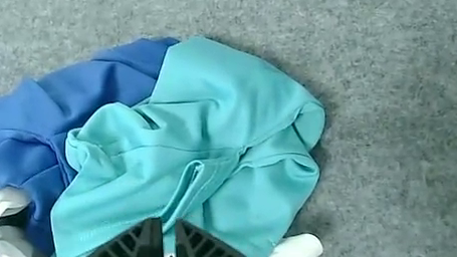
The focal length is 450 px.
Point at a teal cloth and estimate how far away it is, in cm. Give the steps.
Pixel: (209, 153)
Endpoints: (67, 159), (312, 146)
Apparent size = √((312 - 67)² + (159 - 146)²) = 245 px
True size ≈ 16.2 cm
Depth = focal length × true size / apparent size = 450 × 16.2 / 245 = 29.8 cm
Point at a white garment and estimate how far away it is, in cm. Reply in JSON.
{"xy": [294, 252], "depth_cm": 27.1}
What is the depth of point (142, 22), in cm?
39.0
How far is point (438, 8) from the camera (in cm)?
31.7
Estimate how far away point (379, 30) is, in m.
0.327
